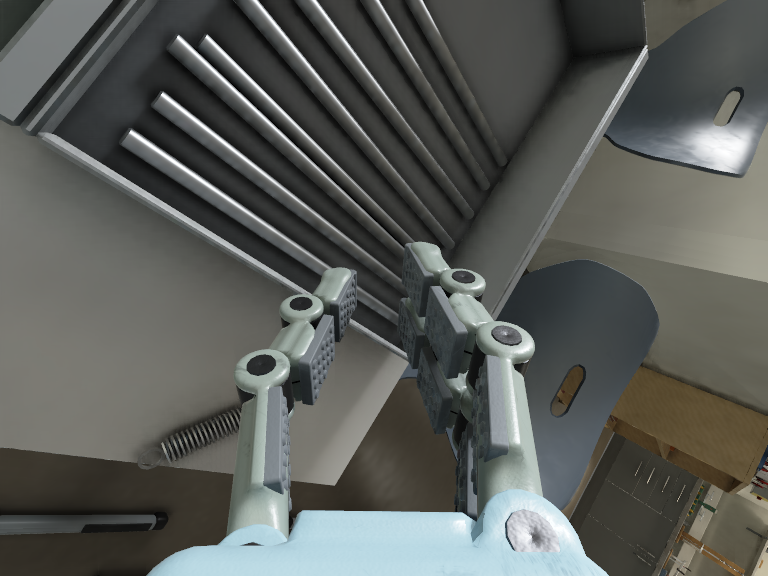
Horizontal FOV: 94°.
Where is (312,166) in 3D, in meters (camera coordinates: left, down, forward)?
(0.047, -0.080, 0.234)

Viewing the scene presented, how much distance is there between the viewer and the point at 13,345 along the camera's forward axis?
17.8cm

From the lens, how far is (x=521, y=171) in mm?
363

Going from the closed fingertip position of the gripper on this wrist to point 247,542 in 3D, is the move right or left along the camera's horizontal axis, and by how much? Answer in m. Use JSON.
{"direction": "left", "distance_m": 0.022}

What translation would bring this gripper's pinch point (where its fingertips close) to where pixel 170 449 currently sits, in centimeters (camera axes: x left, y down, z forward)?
(13.5, 10.0, 8.4)

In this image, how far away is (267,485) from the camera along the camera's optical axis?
0.237 feet

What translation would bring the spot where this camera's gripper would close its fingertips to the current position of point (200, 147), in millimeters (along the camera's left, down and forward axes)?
(100, -83, 53)

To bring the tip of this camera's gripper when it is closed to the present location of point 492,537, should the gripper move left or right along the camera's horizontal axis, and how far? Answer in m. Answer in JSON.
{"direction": "right", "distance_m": 0.018}

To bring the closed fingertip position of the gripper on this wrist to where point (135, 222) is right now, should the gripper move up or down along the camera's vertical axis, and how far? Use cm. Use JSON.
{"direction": "up", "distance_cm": 4.0}

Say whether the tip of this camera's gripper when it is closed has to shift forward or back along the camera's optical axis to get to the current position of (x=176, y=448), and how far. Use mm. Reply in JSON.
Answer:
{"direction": "forward", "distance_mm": 85}

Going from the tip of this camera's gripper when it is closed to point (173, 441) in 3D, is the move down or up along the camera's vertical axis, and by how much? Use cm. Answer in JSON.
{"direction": "down", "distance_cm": 9.6}

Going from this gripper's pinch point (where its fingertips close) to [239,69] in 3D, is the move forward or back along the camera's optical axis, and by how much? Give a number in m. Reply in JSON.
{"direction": "forward", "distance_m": 0.046}

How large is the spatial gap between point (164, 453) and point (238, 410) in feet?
0.163

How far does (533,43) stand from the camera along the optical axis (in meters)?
0.348

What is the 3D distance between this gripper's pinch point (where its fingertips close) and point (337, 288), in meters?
0.020

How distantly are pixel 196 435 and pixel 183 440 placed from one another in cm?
1.6

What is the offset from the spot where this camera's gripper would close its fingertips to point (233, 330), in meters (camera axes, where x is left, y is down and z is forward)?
(0.102, 0.025, 0.101)

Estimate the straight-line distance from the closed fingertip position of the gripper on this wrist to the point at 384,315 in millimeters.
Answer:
175

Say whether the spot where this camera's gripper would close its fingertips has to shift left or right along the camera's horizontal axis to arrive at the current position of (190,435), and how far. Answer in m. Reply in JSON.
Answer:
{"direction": "left", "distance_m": 0.127}
